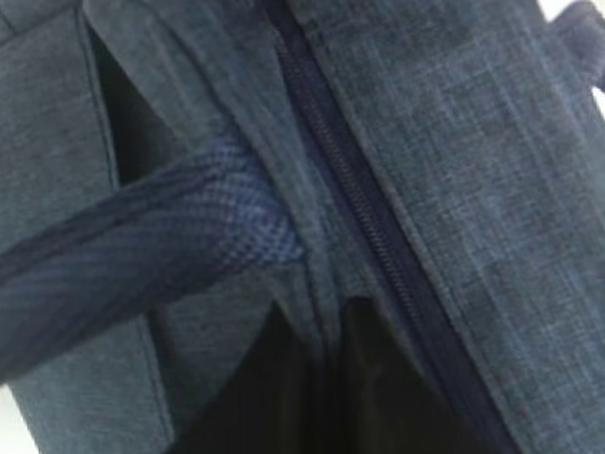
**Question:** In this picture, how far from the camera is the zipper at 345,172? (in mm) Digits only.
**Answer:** 114

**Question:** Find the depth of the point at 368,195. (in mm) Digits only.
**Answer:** 115

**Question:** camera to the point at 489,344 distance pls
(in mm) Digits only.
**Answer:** 120

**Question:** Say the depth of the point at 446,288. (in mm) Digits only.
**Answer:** 118

